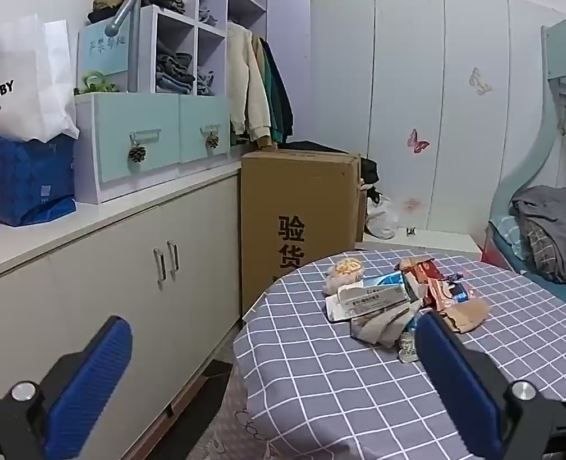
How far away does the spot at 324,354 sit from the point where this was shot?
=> 417mm
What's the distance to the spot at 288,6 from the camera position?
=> 1644mm
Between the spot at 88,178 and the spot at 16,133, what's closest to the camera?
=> the spot at 16,133
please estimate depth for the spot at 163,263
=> 917mm
